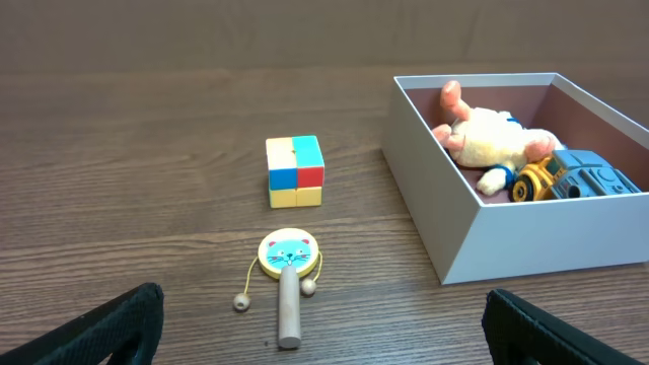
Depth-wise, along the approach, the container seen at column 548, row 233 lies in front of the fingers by 122 mm.
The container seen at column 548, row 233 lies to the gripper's right.
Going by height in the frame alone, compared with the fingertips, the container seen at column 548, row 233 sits higher.
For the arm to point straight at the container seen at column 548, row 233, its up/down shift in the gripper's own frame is 62 mm down.
